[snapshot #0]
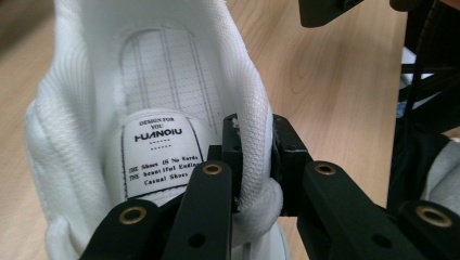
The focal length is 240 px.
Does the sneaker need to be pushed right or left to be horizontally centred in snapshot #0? right
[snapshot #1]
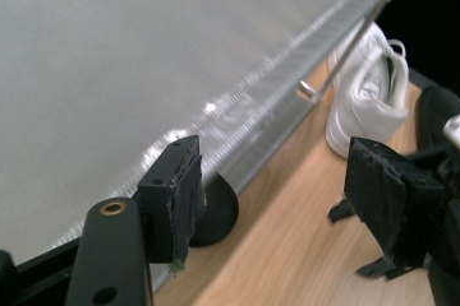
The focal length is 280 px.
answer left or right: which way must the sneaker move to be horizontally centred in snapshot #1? left
